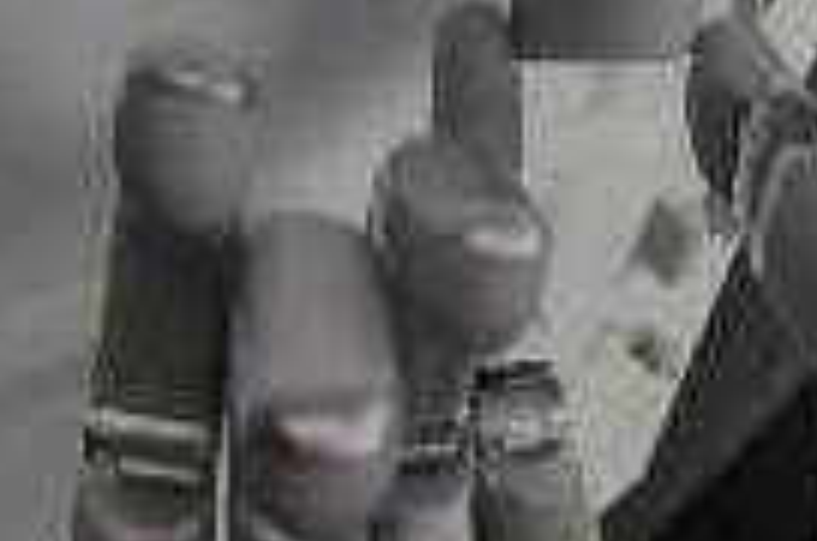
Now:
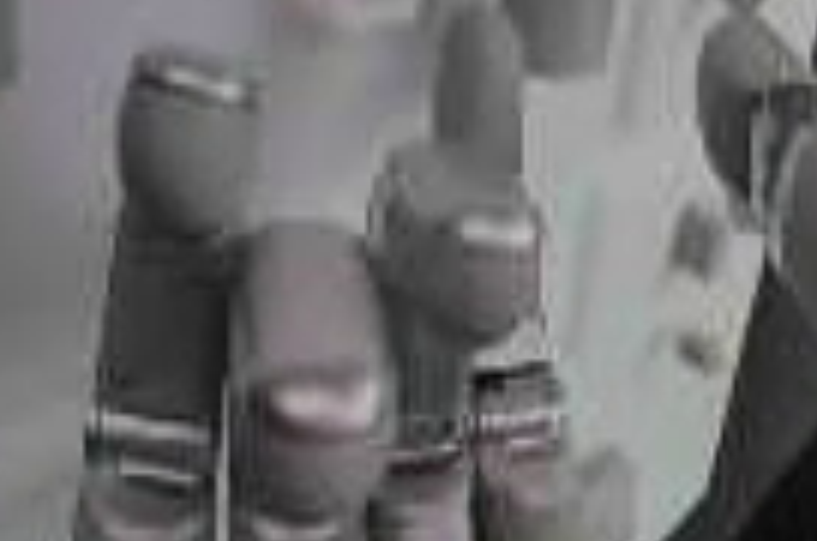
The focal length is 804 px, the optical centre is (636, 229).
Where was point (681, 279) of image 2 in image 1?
[644, 275]
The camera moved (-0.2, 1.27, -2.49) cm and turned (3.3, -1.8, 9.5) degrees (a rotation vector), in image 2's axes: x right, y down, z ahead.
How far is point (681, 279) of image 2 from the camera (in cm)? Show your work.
Match in image 1: (644, 275)
Lens distortion: too large to triangulate
Estimated depth: about 33.1 cm
